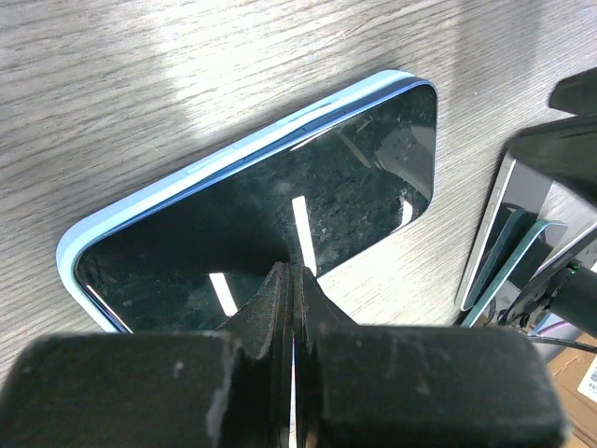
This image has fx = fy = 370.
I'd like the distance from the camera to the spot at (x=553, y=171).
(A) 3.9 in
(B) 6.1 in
B

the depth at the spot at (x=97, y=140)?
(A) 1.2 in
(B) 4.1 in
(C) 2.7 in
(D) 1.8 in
B

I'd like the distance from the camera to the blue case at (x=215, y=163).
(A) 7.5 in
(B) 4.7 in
B

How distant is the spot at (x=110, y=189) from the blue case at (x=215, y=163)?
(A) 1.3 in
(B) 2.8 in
A

